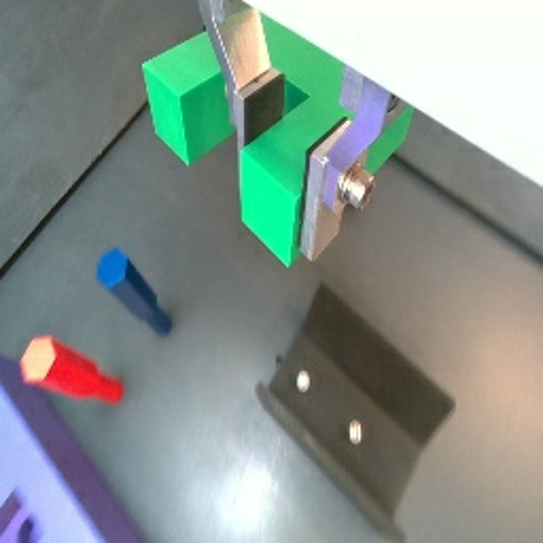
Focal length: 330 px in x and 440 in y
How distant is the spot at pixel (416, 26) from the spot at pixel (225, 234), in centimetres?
Approximately 28.1 centimetres.
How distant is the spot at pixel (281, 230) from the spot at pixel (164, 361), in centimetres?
Approximately 20.5 centimetres.
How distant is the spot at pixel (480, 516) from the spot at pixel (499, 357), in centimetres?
Approximately 9.8 centimetres.
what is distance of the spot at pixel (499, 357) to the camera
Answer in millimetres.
Approximately 281 millimetres.
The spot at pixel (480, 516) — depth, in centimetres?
Approximately 24.8 centimetres.
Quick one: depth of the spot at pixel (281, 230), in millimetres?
Approximately 140 millimetres.
